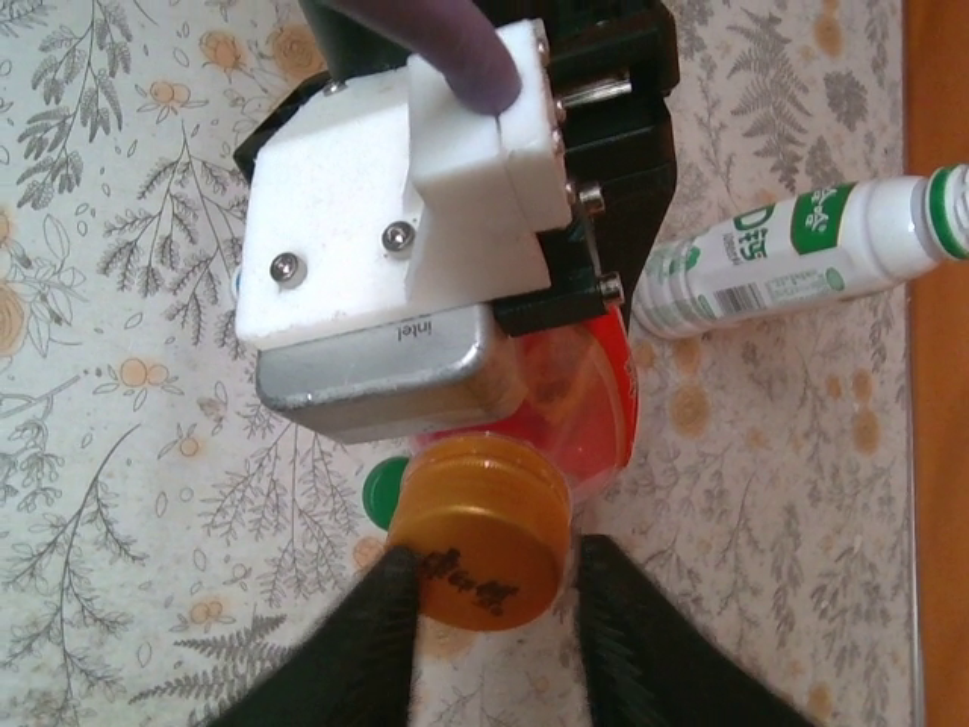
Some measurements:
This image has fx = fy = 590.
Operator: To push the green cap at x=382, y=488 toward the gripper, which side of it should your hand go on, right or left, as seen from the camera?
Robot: left
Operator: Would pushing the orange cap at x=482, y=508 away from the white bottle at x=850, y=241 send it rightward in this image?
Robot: no
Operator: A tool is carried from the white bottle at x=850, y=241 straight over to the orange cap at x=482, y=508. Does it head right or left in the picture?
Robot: left
